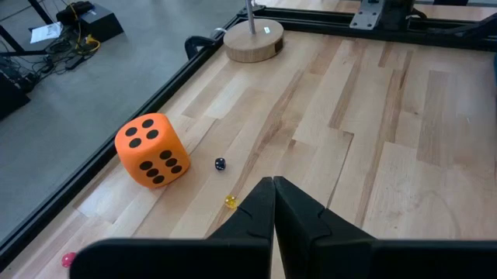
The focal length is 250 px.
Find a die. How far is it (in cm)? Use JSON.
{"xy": [152, 154], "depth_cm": 33.3}
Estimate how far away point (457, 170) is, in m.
0.330
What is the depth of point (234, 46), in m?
0.554
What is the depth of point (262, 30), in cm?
57.6
